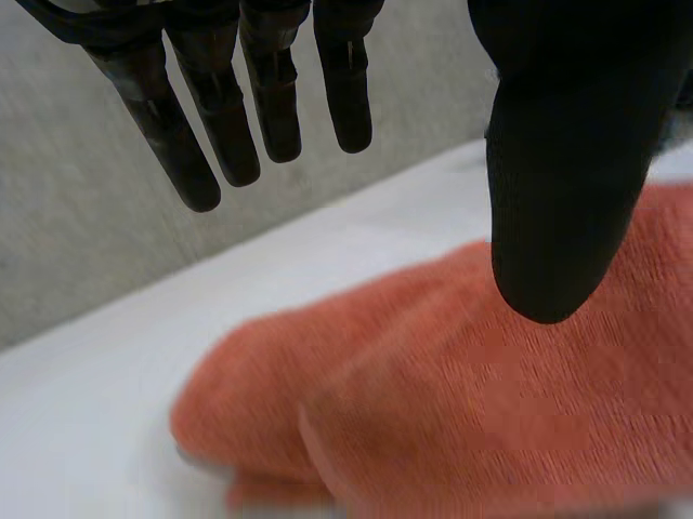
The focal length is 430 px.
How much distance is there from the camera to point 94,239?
56.3 cm

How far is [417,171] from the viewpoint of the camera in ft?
2.64

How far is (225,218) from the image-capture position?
66.0 cm

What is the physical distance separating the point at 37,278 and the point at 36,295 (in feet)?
0.07

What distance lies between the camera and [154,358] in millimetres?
382

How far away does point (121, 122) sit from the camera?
1.837 ft

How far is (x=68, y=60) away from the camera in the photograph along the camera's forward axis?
51.8 cm

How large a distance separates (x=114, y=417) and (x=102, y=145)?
0.39 m

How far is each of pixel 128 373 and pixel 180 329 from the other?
6.8 centimetres

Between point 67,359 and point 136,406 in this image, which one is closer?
point 136,406

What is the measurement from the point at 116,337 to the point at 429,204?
1.337ft

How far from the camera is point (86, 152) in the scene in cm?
54.3

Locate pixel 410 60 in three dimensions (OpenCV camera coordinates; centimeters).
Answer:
(12.2, -39.1, 81.3)

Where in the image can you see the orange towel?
(466, 401)

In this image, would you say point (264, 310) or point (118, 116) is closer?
point (264, 310)

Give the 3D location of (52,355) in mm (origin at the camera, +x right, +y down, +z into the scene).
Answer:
(-326, 102, 466)

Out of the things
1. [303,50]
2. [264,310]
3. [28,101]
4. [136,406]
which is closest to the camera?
[136,406]

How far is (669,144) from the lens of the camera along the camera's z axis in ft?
1.62
